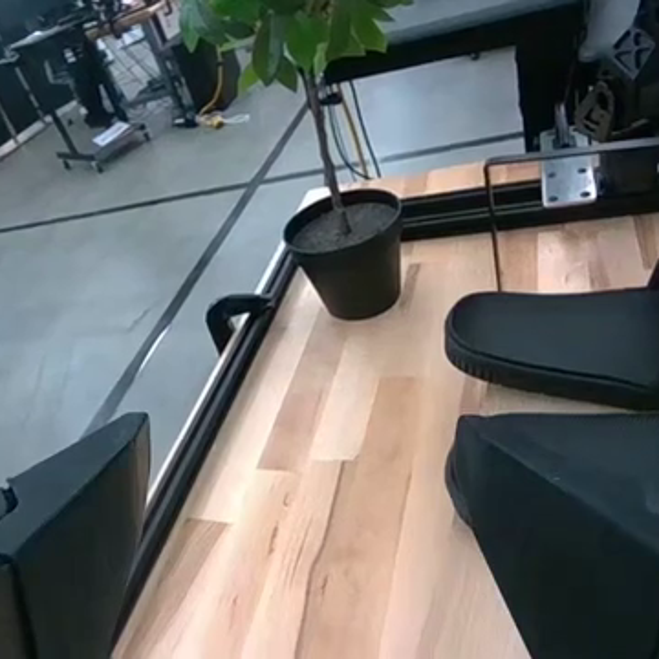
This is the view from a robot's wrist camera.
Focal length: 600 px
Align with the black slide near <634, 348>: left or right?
Right

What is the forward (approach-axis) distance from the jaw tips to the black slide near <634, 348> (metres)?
About 0.247 m

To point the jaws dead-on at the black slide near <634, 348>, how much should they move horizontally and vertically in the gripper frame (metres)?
0.229 m to the right, then 0.078 m down

